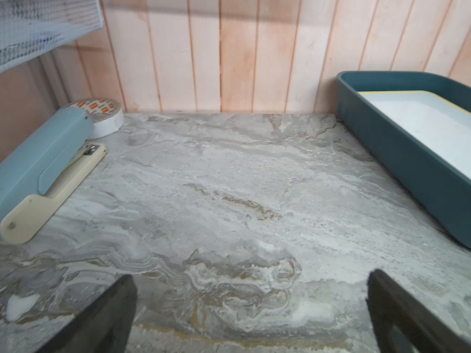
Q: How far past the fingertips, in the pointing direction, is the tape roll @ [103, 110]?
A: 30.4 centimeters
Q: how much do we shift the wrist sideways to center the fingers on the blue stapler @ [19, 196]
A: Left by 21.2 centimeters
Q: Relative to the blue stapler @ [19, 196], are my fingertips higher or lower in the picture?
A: Lower
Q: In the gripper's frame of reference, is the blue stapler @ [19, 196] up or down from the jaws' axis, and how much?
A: Down by 4.5 centimeters
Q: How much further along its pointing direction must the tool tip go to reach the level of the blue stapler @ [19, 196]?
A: 11.0 centimeters
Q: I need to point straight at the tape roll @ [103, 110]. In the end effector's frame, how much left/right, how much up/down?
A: Left by 24.1 centimeters, down by 3.3 centimeters
